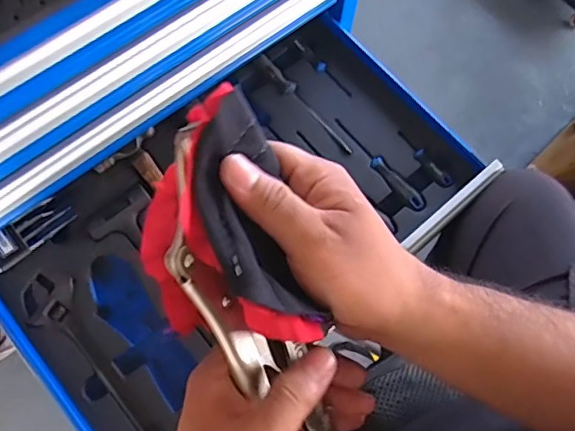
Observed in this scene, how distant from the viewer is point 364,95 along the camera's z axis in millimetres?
772

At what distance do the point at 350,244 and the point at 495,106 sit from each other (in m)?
1.47

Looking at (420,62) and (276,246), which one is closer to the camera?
(276,246)

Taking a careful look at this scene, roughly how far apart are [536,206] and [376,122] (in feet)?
0.84

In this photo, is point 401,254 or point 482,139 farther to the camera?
point 482,139

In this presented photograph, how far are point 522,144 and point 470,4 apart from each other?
18.95 inches

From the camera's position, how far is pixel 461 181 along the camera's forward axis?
28.72 inches

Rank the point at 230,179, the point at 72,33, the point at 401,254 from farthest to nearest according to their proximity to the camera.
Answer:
the point at 72,33
the point at 401,254
the point at 230,179

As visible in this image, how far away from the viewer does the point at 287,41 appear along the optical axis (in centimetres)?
81.3

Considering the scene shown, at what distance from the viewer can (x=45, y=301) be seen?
0.67m

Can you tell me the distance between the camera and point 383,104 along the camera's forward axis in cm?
76.4

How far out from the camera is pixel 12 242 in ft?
2.29

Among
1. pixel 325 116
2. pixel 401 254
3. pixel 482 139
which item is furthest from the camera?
pixel 482 139

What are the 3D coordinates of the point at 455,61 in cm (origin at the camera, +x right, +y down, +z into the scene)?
(51.1, -47.0, 160.6)

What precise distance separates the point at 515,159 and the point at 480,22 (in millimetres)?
454

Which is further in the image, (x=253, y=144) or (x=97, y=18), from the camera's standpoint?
(x=97, y=18)

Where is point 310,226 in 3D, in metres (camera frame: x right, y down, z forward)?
(0.011, 0.005, 0.259)

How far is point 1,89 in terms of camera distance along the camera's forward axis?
53.5cm

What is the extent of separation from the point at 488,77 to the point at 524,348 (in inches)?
58.19

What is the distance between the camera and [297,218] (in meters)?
0.26

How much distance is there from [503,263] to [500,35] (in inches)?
50.96

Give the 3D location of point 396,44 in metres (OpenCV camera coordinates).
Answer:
(0.340, -0.531, 1.648)

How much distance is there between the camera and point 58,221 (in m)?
0.71
